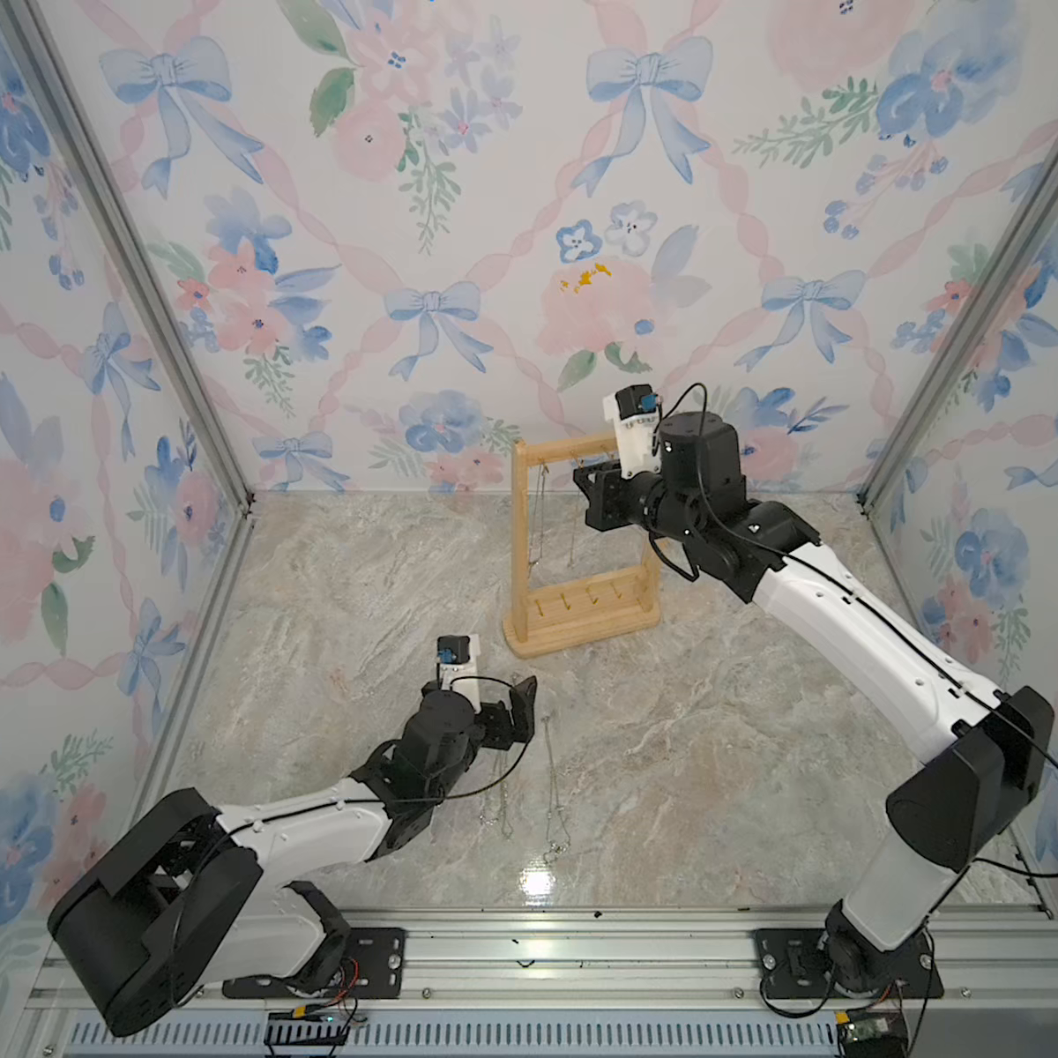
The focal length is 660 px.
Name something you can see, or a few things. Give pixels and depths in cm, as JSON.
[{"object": "silver necklace with bar pendant", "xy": [543, 577], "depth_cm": 111.4}]
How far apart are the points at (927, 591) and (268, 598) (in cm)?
110.4
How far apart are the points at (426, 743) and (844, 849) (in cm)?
57.9
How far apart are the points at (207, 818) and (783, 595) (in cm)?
47.5
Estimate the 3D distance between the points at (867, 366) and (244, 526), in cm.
111.2
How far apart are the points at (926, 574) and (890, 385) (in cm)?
32.0
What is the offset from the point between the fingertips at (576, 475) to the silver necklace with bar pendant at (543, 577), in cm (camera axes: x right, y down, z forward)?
-2.6, 12.7, 33.2
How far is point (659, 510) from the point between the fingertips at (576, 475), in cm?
16.0
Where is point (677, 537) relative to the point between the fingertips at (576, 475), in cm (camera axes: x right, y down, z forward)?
8.6, 7.9, -14.0
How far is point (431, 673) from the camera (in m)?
0.996
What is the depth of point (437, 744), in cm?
64.8
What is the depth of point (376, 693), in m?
0.981
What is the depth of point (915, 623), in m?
1.118
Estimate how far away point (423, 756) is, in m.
0.645
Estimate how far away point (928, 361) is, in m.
1.050
